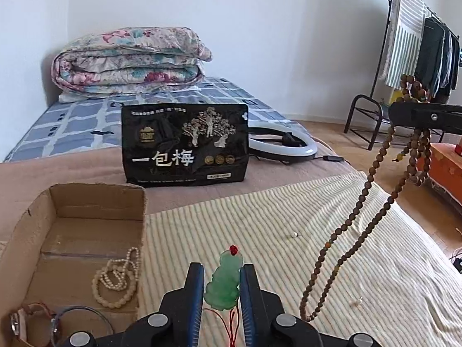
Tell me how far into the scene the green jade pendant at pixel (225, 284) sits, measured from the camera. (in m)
0.118
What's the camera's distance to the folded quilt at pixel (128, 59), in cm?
94.6
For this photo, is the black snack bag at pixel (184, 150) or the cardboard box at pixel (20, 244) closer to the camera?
cardboard box
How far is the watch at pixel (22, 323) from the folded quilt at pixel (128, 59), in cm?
110.3
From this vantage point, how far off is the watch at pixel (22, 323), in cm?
19.3
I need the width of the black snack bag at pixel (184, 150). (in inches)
6.0
